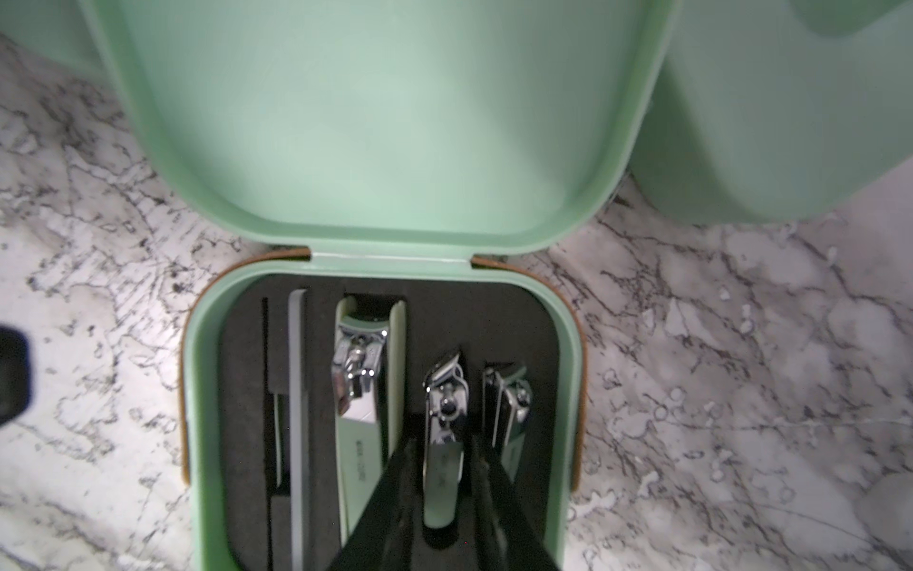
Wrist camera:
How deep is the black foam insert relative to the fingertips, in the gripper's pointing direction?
0.6 in
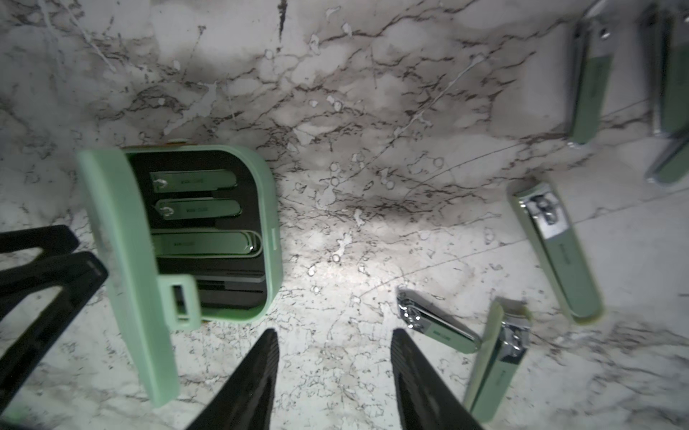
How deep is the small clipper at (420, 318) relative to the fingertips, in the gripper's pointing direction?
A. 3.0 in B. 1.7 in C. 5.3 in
B
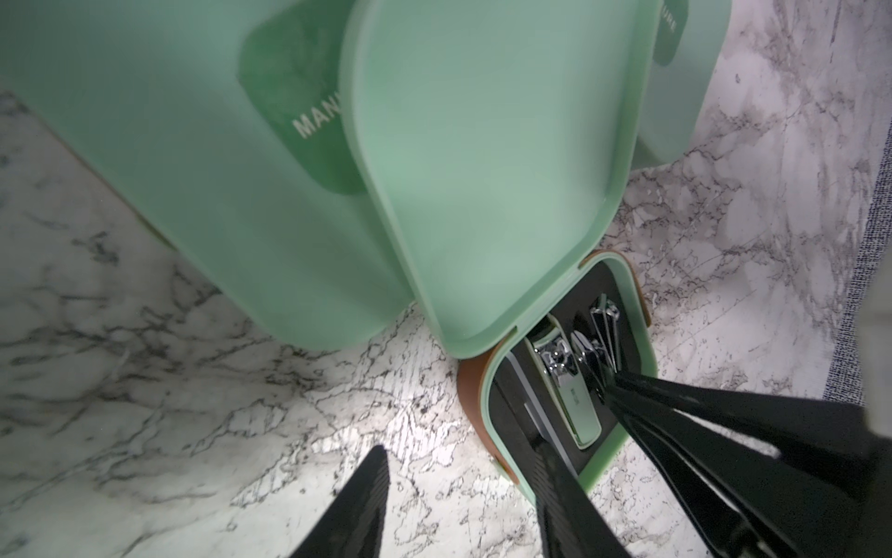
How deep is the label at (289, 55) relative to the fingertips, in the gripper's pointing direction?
1.0 in
